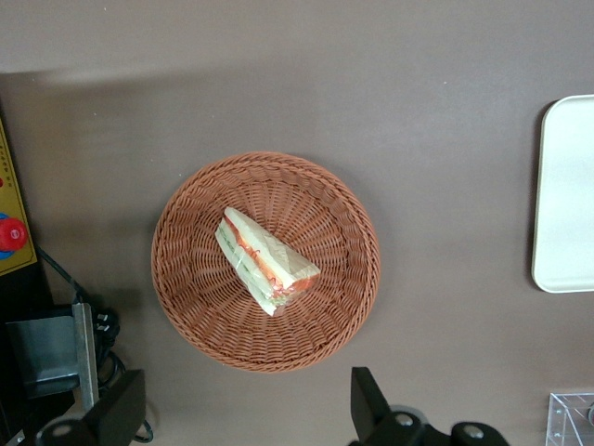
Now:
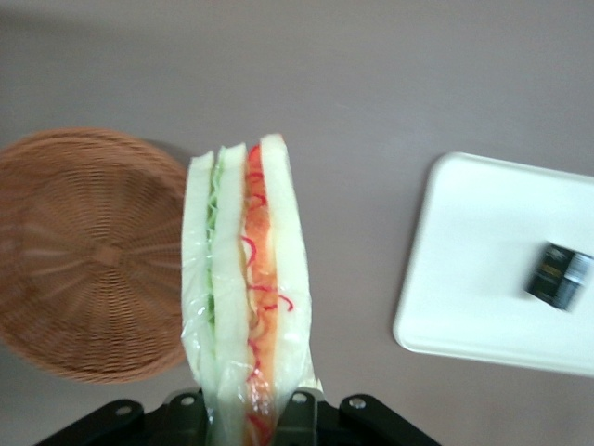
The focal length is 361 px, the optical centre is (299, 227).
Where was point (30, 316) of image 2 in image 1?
[212, 326]
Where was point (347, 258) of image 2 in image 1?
[475, 219]
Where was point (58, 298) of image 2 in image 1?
[229, 307]
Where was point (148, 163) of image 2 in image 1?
[298, 170]
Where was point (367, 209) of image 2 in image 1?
[485, 170]
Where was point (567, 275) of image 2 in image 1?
out of view
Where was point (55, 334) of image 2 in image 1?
[234, 337]
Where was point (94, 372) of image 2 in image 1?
[276, 363]
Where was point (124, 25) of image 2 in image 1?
[245, 60]
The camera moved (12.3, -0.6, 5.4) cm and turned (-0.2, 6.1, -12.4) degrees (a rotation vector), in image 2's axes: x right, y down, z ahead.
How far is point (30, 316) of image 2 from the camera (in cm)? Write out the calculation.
Same point in image 1: (212, 326)
Lens distortion: small
With the camera's turn undone = (212, 326) rotated by (0.2, -6.1, 12.4) degrees = (150, 302)
Shift in x = 150 - 30 = 120 px
Pixels from centre = 150 - 299 = -149 px
Depth = (focal length * move right - pixels from centre * move ahead) / shift = (361 * 12.3 - (-149) * 5.4) / 120 = (4440.3 - (-804.6)) / 120 = 5244.9 / 120 = 43.7 cm
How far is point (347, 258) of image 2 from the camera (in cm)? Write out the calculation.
Same point in image 1: (475, 219)
Lens distortion: small
With the camera's turn undone = (475, 219) rotated by (0.2, -6.1, 12.4) degrees = (428, 250)
Shift in x = 428 - 347 = 81 px
Pixels from centre = 428 - 299 = 129 px
Depth = (focal length * move right - pixels from centre * move ahead) / shift = (361 * 12.3 - 129 * 5.4) / 81 = (4440.3 - 696.6) / 81 = 3743.7 / 81 = 46.2 cm
